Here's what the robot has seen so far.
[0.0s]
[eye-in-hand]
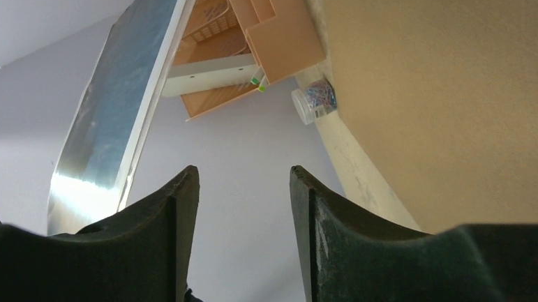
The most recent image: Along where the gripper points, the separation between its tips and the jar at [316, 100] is 25.4 cm.
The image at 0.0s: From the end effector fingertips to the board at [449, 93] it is 14.4 cm.
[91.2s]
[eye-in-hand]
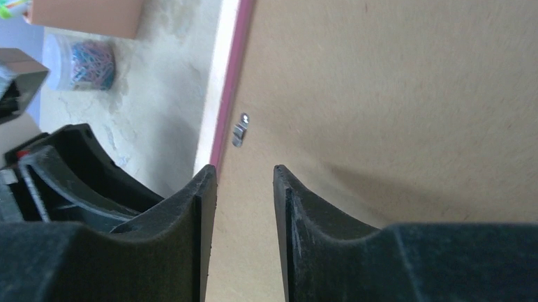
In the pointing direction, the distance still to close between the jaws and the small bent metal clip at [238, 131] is 4.7 cm.
